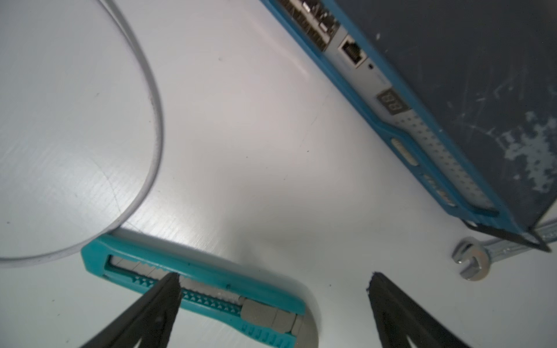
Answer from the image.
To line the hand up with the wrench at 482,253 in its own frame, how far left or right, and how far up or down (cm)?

15.8 cm to the right; 3.1 cm down

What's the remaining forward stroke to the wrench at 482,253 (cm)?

About 4.6 cm

